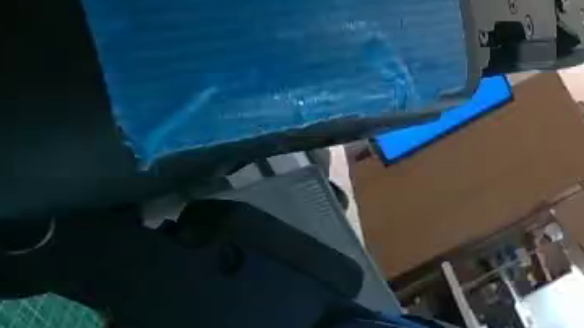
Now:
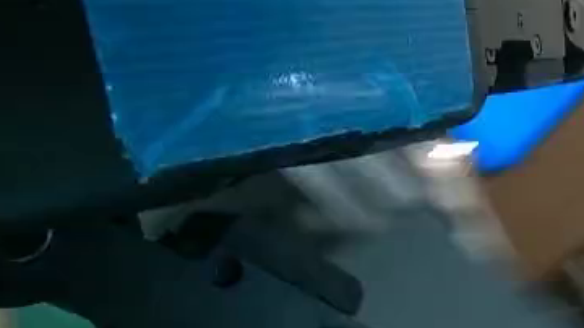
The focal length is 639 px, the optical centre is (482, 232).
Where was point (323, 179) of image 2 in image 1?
hidden
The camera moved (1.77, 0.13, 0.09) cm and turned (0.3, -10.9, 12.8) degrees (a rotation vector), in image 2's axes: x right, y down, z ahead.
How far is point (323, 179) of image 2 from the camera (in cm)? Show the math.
Same point in image 1: hidden, so can't triangulate
Estimated depth ~ 121.3 cm
